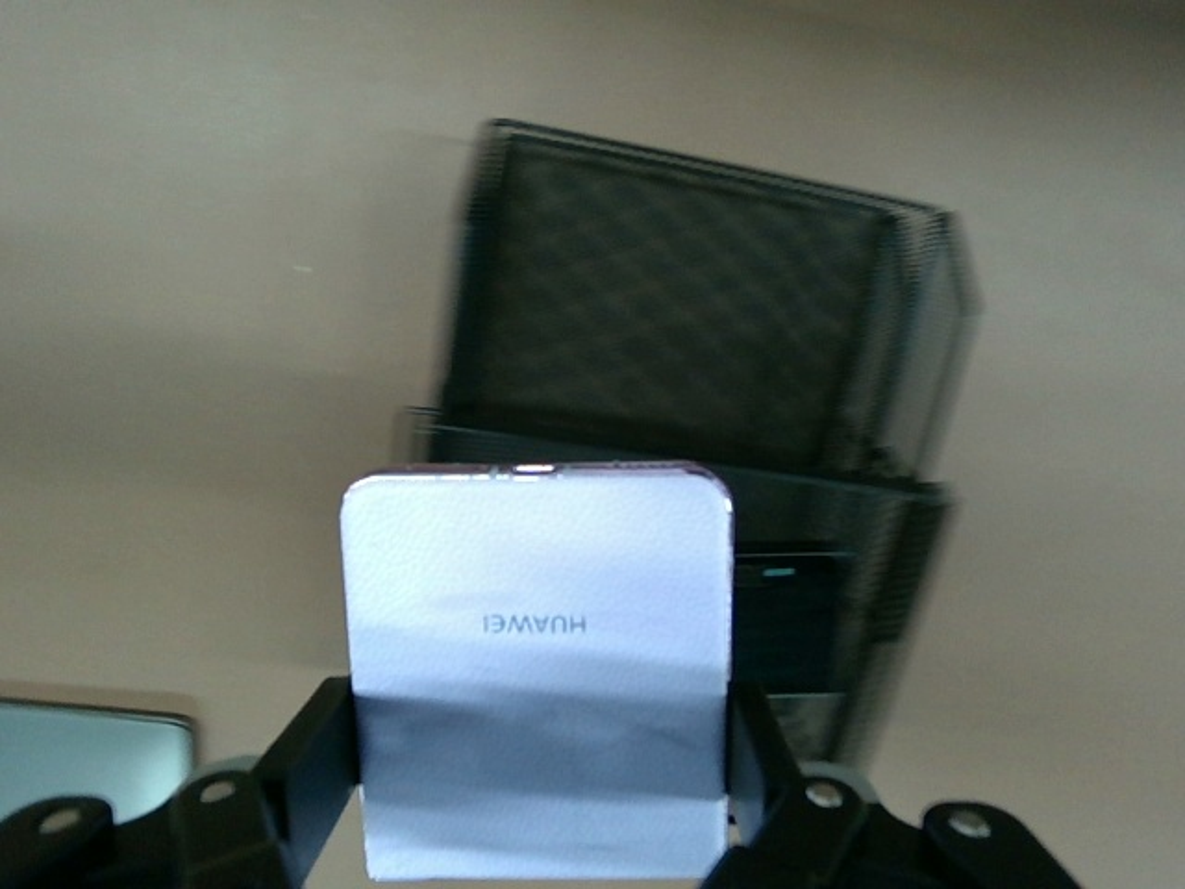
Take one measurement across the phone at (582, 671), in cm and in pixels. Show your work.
True size: about 7.4 cm
Endpoints: (352, 673), (728, 670)
Size in the image = sqrt((728 - 352)^2 + (673 - 670)^2) = 376 px
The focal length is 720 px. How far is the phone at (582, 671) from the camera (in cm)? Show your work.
Depth = focal length * true size / size in the image = 720 * 7.4 / 376 = 14.2 cm
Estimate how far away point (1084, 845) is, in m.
0.612
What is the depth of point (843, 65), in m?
0.417
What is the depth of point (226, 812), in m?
0.105
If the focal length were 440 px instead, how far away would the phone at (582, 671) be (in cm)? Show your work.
Depth = focal length * true size / size in the image = 440 * 7.4 / 376 = 8.7 cm
